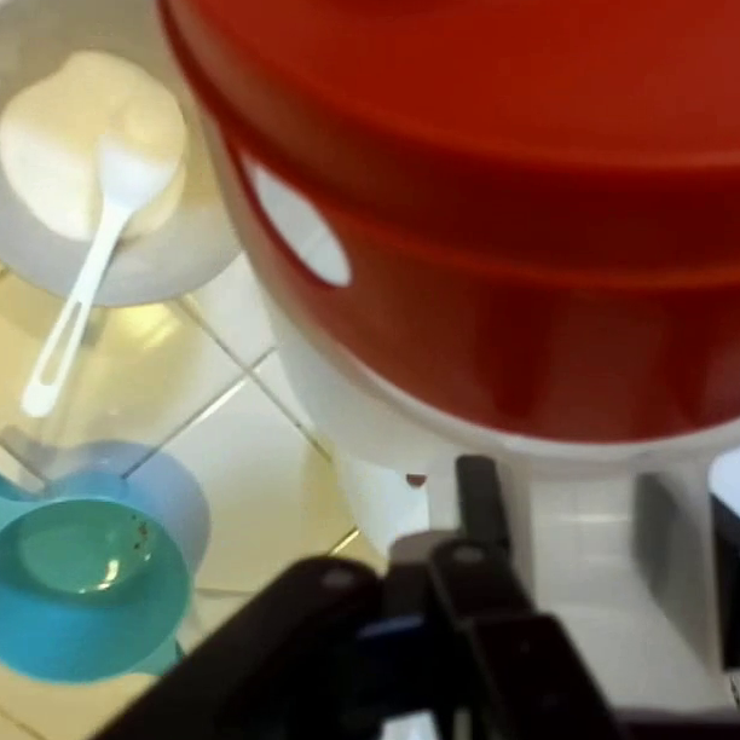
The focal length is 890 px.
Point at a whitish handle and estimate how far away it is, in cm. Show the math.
Pixel: (41, 392)
Endpoints: (31, 415), (121, 206)
Apparent size = √((121 - 31)² + (415 - 206)²) = 228 px
Actual size ≈ 9.5 cm
Depth = focal length · actual size / apparent size = 890 · 9.5 / 228 = 37.1 cm
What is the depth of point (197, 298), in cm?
43.8
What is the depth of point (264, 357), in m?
0.46
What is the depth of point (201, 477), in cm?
46.9
